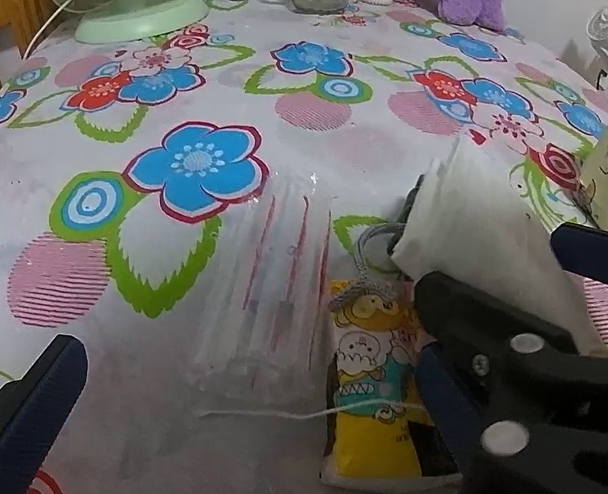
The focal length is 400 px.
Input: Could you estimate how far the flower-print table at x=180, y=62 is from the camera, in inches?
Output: About 12.7 in.
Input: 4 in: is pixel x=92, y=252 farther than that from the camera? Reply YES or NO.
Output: YES.
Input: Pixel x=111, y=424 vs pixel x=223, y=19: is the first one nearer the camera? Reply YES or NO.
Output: YES.
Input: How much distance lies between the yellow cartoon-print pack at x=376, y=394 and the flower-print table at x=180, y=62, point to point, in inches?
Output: About 12.7 in.
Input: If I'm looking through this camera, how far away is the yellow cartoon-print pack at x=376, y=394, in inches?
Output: About 4.6 in.
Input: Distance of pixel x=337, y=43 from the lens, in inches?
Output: About 14.4 in.
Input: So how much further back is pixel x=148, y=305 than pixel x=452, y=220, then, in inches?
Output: About 1.8 in.
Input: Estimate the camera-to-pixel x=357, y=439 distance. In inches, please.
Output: About 4.2 in.
